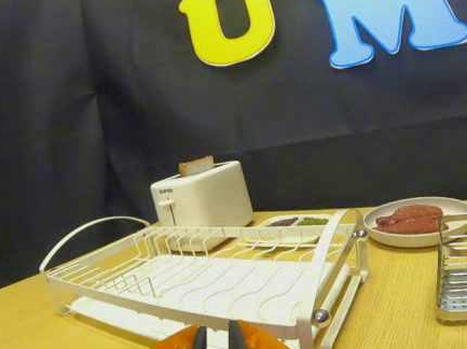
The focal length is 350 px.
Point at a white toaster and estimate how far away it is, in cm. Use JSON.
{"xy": [201, 200], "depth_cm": 65.4}
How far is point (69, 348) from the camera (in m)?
0.355
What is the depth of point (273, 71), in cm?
84.6
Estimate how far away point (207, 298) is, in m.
0.444
